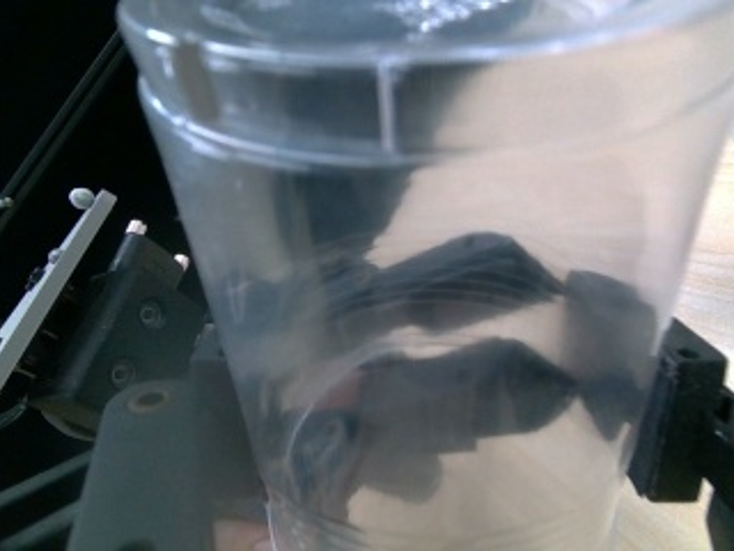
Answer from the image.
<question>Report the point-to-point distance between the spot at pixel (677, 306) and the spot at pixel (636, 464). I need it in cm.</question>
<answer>16.5 cm</answer>
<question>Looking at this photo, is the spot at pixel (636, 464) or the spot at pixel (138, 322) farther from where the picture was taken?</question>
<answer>the spot at pixel (138, 322)</answer>
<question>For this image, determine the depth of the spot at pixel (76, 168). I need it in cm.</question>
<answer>94.6 cm</answer>
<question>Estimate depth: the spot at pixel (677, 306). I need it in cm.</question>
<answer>21.3 cm</answer>
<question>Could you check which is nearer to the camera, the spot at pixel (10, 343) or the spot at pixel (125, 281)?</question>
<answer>the spot at pixel (10, 343)</answer>
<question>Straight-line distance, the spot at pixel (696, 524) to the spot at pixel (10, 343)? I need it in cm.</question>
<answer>21.6 cm</answer>
